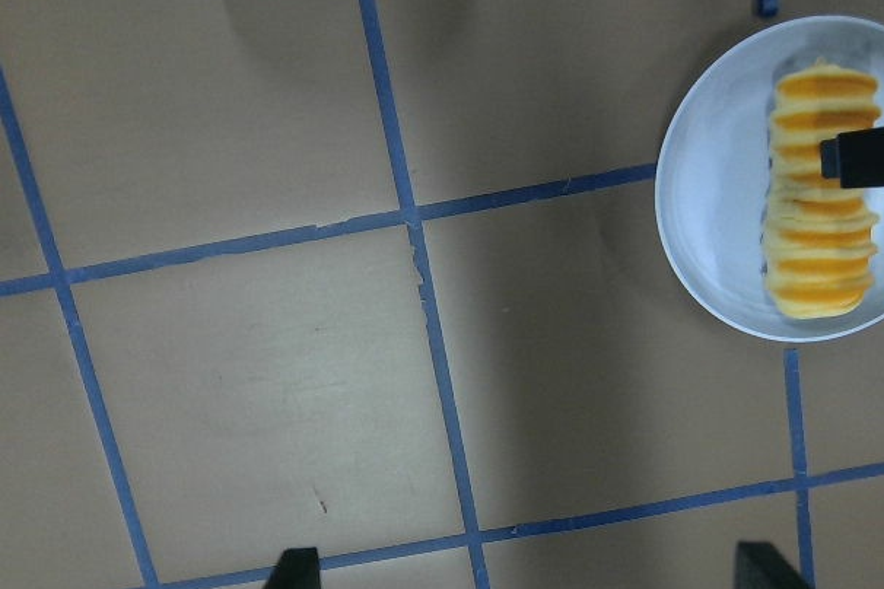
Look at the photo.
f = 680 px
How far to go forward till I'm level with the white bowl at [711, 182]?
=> 298 mm.
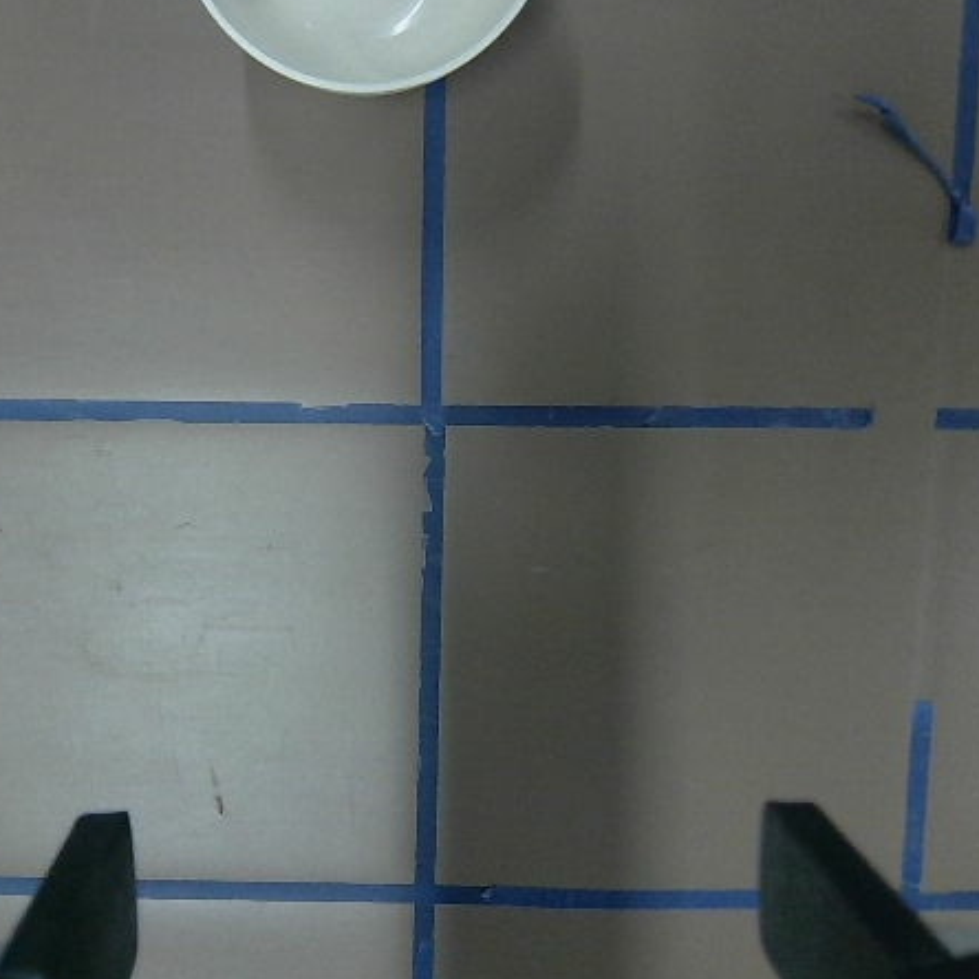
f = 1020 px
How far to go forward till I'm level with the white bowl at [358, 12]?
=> 325 mm.
